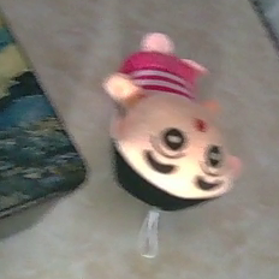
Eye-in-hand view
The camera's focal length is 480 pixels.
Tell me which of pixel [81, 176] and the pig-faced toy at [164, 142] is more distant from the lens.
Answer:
The more distant is the pig-faced toy at [164, 142].
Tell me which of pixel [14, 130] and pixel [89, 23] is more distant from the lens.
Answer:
The more distant is pixel [89, 23].
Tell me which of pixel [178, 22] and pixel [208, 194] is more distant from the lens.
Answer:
The more distant is pixel [178, 22].
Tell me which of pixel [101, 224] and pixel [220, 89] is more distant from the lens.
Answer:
The more distant is pixel [220, 89].
